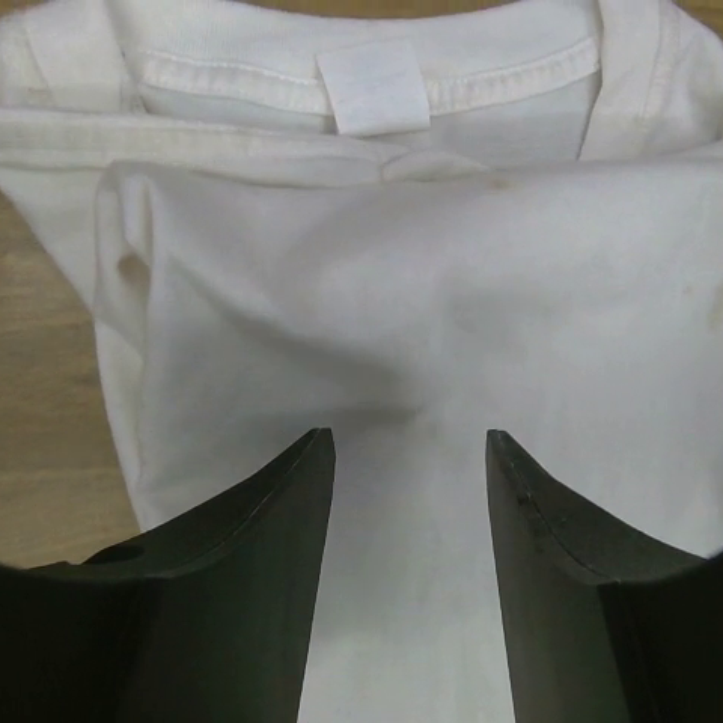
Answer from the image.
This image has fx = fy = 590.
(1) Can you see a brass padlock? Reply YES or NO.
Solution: NO.
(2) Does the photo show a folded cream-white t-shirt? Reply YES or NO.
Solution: YES.
